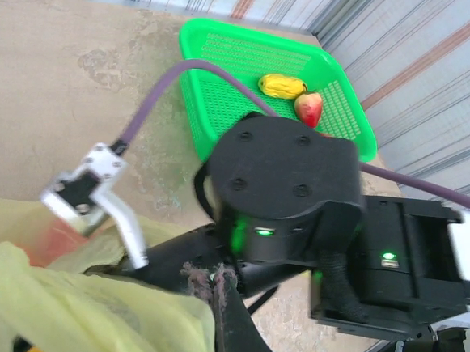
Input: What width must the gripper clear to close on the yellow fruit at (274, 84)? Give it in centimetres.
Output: 4
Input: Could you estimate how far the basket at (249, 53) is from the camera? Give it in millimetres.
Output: 593
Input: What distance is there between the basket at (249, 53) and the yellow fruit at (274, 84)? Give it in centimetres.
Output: 8
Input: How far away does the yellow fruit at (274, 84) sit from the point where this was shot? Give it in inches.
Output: 25
